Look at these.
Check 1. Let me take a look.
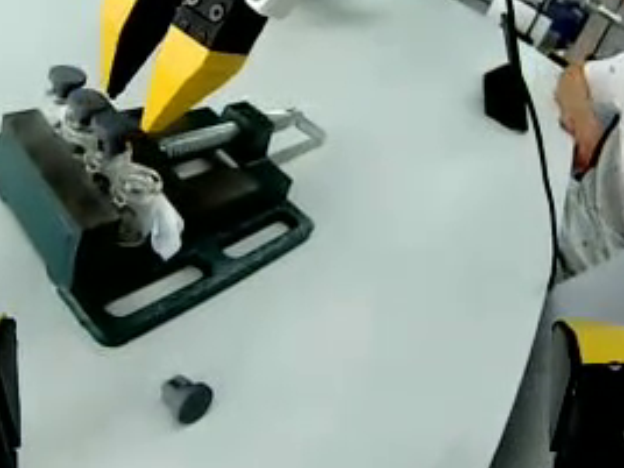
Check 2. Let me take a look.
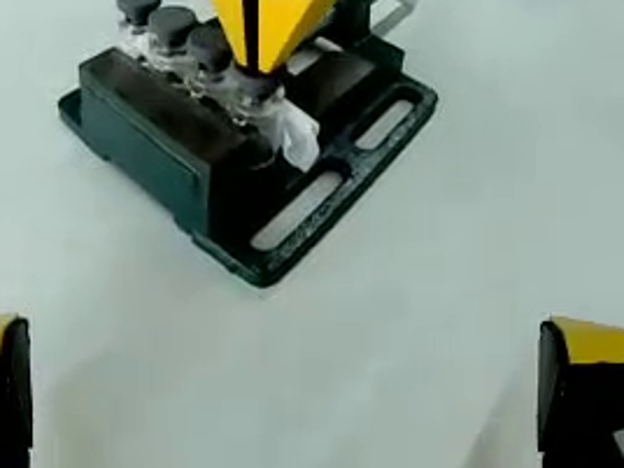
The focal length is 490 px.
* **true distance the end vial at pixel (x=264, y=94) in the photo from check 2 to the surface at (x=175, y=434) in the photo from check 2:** 11.6 centimeters
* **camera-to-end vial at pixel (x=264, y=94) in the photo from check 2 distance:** 16.1 centimeters
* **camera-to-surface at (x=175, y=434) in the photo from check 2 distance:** 14.3 centimeters
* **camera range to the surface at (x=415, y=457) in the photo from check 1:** 21.1 centimeters
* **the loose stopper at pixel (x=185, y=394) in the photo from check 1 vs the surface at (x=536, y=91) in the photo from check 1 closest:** the loose stopper at pixel (x=185, y=394) in the photo from check 1
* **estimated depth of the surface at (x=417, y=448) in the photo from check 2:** 15.2 centimeters
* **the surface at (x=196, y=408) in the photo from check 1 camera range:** 17.8 centimeters
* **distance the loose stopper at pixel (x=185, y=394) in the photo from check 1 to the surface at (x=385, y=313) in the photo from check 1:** 13.6 centimeters
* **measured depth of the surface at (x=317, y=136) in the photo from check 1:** 37.8 centimeters
